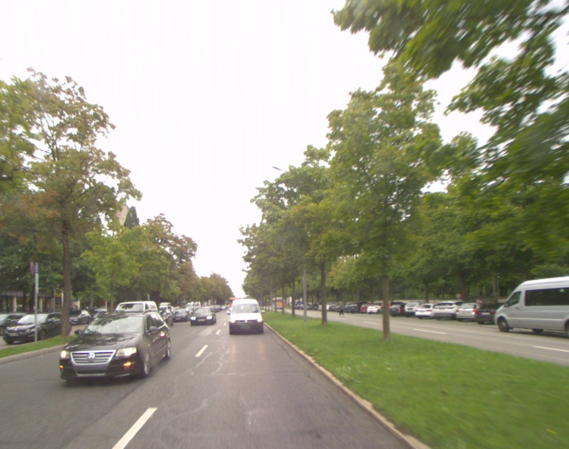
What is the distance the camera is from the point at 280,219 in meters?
18.9

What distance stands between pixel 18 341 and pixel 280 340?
12.1 meters

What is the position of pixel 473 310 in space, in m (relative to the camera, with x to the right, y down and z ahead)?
(14.14, 6.68, 30.83)

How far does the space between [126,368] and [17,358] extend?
7.32 m

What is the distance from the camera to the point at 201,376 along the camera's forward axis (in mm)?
8326

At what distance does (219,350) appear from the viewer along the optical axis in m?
12.9

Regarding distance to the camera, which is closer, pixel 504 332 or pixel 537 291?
pixel 537 291

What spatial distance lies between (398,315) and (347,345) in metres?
32.7

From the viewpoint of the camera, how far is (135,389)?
713 cm

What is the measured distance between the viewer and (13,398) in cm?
634

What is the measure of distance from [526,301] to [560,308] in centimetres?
210

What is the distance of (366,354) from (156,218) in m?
31.7

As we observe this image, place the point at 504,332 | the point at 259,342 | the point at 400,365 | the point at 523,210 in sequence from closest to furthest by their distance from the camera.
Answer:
the point at 400,365, the point at 259,342, the point at 504,332, the point at 523,210

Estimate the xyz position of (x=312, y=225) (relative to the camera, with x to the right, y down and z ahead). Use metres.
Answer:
(0.79, 0.07, 12.58)

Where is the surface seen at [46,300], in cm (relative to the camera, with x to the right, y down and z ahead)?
(-4177, 1275, 6222)

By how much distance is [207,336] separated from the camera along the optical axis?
18.7m

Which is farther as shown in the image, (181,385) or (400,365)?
(400,365)

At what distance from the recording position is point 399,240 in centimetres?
1296

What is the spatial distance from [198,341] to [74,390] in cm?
988

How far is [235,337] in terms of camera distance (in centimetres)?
1851

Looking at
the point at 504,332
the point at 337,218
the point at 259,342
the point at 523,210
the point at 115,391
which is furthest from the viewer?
the point at 523,210

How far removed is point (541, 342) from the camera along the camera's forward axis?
54.2ft
